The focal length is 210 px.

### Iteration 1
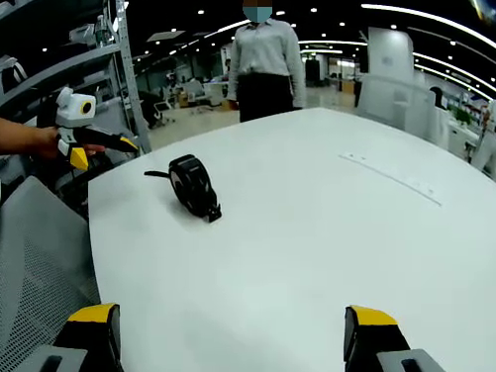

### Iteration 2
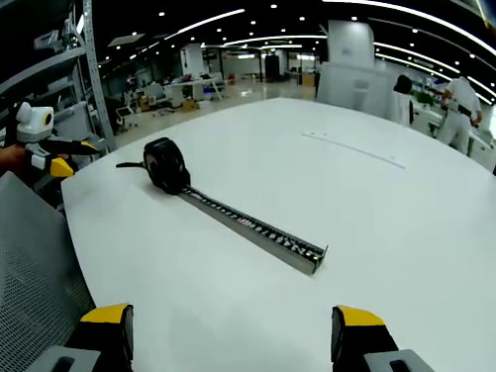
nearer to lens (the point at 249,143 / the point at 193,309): the point at 193,309
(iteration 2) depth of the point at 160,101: 4552 millimetres
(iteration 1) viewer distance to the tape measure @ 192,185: 310 millimetres
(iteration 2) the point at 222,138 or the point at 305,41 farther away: the point at 305,41
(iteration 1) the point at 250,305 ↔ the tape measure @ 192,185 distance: 193 millimetres
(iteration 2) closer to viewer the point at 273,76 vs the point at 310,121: the point at 310,121
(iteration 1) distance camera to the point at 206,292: 206 millimetres
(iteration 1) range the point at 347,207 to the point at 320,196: 52 millimetres
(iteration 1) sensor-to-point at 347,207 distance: 314 millimetres
